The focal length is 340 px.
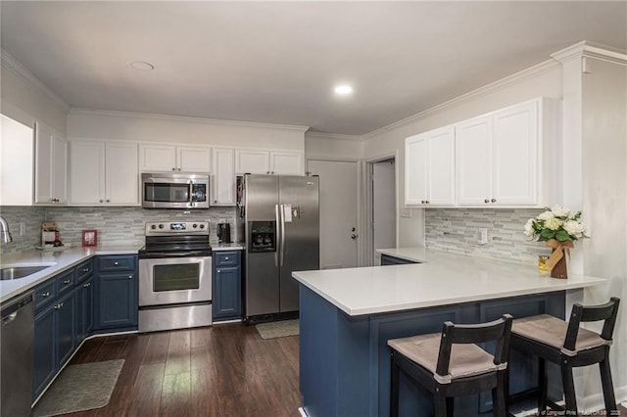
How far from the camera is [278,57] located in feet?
8.21

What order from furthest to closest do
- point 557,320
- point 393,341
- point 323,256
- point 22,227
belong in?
point 323,256 → point 22,227 → point 557,320 → point 393,341

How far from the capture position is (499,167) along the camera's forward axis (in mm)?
2592

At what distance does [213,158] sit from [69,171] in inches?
61.2

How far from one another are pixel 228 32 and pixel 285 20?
1.32 ft

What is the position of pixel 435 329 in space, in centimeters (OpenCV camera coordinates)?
(69, 68, 192)

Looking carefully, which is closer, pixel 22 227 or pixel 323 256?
pixel 22 227

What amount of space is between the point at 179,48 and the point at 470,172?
2438mm

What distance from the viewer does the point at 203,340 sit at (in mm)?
3457

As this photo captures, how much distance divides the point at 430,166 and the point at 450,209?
628mm

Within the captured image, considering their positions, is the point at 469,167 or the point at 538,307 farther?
the point at 469,167

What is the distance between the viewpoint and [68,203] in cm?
373

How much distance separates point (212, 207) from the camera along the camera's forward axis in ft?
14.2

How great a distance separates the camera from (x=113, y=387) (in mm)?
2547

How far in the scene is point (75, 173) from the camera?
3809 mm

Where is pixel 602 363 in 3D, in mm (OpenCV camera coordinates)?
(1539, 826, 1806)

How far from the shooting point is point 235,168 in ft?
14.3

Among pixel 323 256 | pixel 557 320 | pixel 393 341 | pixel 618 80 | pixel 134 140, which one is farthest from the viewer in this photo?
pixel 323 256

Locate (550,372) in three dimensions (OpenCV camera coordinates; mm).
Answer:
(1582, 1098, 2271)

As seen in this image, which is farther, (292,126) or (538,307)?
(292,126)

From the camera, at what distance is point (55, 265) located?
8.52 ft

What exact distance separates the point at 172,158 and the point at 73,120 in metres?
1.10

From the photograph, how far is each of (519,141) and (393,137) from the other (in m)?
2.24
